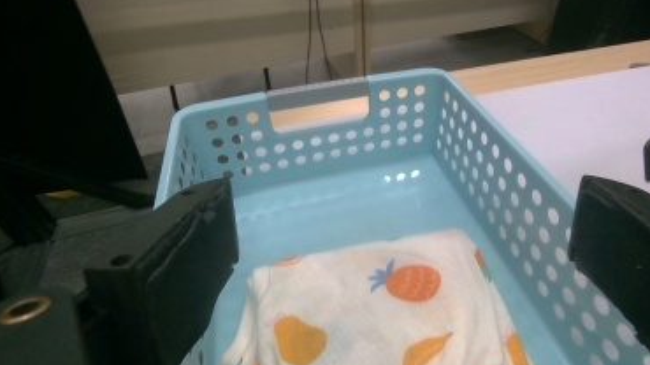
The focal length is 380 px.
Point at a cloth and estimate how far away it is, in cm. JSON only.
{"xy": [385, 309], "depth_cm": 22.4}
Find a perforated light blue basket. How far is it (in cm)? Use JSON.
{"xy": [418, 169], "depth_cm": 33.9}
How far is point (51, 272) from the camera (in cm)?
101.8
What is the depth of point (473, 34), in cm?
222.8
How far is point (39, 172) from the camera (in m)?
1.013
